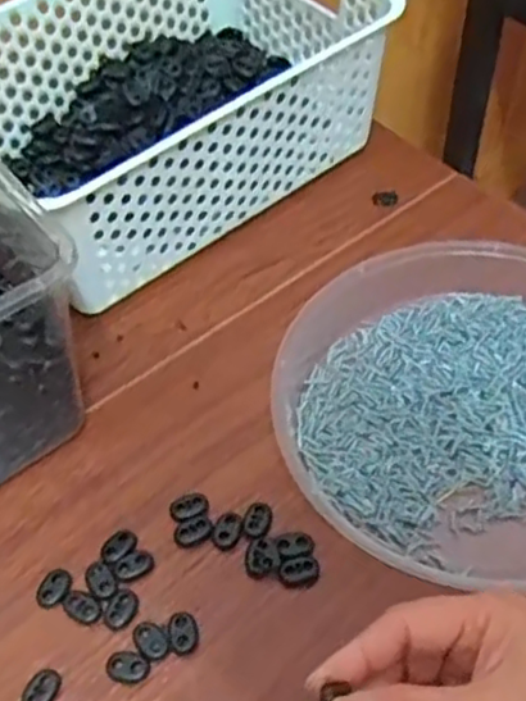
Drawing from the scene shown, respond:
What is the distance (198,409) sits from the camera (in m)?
0.512

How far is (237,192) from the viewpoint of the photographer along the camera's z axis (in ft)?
1.885

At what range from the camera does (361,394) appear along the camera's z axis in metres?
0.500

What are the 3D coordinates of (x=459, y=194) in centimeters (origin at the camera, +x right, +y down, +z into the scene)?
(14.5, -11.4, 61.2)

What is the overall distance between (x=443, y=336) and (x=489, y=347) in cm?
3.0

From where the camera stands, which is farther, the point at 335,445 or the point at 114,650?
the point at 335,445

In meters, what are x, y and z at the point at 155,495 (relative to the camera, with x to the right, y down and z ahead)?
(-0.063, 0.085, 0.477)

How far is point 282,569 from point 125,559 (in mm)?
87

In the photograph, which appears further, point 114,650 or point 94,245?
point 94,245

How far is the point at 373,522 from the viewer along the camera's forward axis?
1.465 ft

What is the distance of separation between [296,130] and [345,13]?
11.3cm

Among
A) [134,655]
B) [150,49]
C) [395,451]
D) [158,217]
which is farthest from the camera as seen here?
[150,49]

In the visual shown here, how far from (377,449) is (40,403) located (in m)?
0.193

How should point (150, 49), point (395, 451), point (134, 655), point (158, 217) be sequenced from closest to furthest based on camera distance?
point (134, 655) < point (395, 451) < point (158, 217) < point (150, 49)

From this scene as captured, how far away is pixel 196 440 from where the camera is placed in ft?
1.633

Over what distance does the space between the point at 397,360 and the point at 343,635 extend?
0.178 meters

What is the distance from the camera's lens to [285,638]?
0.418 metres

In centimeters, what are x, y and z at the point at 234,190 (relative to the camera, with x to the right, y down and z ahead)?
(-2.0, -10.8, 56.8)

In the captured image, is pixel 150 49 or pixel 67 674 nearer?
pixel 67 674

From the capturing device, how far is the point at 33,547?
0.463 metres

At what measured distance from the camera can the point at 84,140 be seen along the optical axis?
62.7 centimetres

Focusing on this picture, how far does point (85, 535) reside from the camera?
0.463 meters

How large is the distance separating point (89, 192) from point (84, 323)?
0.107 meters
